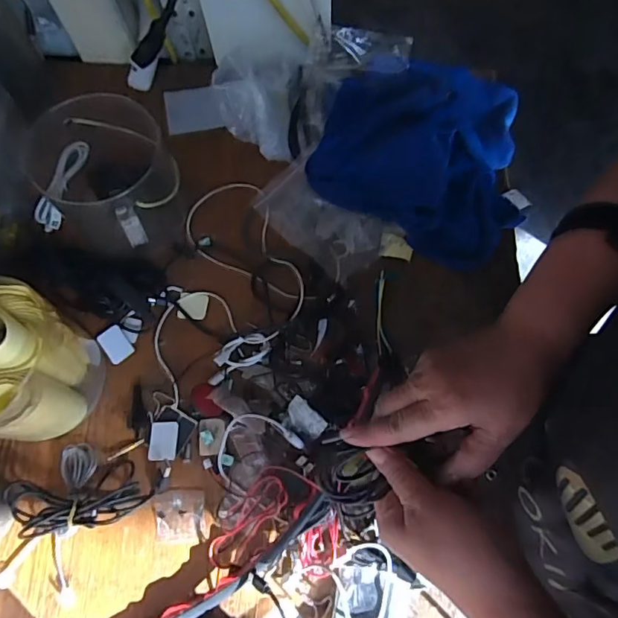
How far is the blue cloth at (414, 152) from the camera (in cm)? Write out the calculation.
Opposite edges: (305, 163), (510, 163)
Physical size ~ 23.5 cm
Size in the image = 510 - 305 = 205 px
Focal length ~ 510 px
Depth = focal length * physical size / size in the image = 510 * 23.5 / 205 = 58.5 cm
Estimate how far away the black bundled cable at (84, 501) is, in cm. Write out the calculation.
Opposite edges: (11, 511), (160, 484)
Physical size ~ 14.0 cm
Size in the image = sqrt((160 - 11)**2 + (511 - 484)**2) = 151 px
Depth = focal length * physical size / size in the image = 510 * 14.0 / 151 = 47.3 cm
